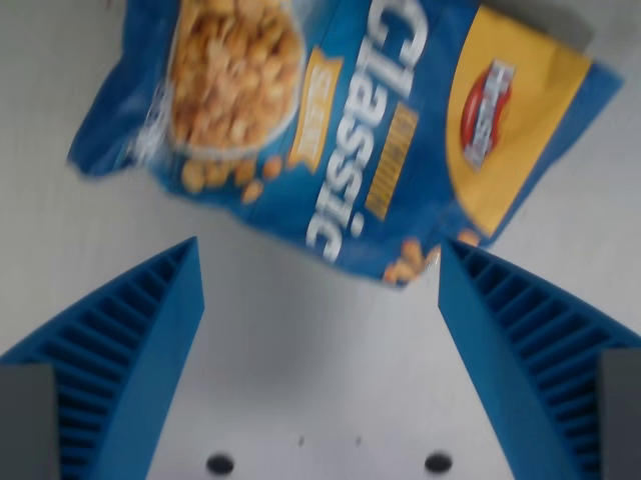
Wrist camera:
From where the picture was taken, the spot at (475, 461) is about 393 mm away.
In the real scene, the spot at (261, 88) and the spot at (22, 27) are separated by 117 mm, point to point.
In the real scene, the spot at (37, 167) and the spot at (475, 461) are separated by 314 mm, point to point.
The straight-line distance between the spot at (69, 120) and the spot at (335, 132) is 134 mm.
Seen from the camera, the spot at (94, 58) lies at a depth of 297 mm.
